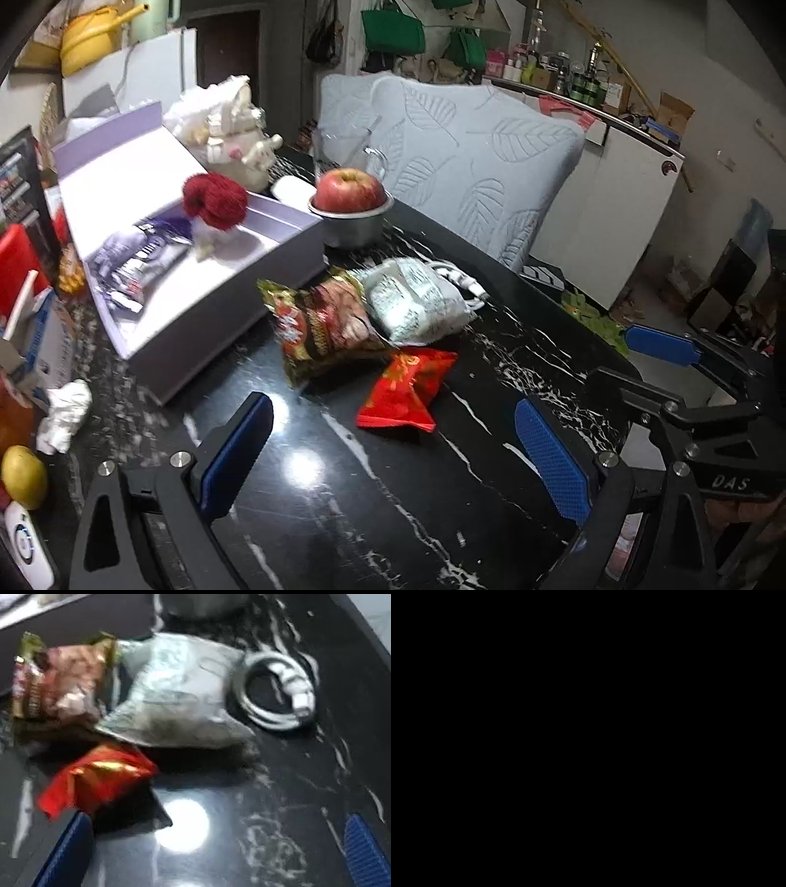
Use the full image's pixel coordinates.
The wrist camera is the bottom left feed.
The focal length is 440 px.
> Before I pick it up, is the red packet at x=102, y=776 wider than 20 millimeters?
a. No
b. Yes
b. Yes
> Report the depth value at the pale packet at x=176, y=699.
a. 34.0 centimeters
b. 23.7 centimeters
b. 23.7 centimeters
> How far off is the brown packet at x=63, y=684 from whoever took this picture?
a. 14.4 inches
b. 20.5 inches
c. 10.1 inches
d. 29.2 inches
c. 10.1 inches
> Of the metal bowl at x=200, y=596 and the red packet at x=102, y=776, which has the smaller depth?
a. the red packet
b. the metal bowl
a. the red packet
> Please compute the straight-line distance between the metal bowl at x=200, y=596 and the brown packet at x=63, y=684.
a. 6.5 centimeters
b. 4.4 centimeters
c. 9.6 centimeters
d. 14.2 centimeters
d. 14.2 centimeters
